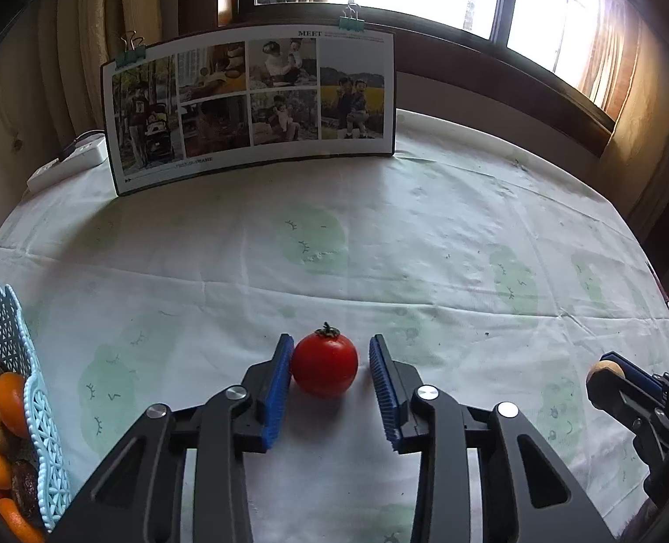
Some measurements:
What's the spatial distance between the red tomato @ (323,363) and the spot at (507,360)? Answer in centimeters. The distance is about 11.3 cm.
What's the spatial distance between the photo collage board @ (254,107) and the spot at (550,321)? Answer in centimeters. The distance is about 30.3 cm.
What's the spatial distance between the spot at (492,193) and the spot at (254,451)? Answer in centimeters. The distance is about 30.0 cm.
What's the spatial distance between the spot at (130,220) and the round table @ (420,232)? Answer in centimeters. The distance is about 23.7 cm.
What's the spatial distance between the spot at (318,458) and the spot at (398,324)? Answer in centimeters. The distance is about 8.0 cm.
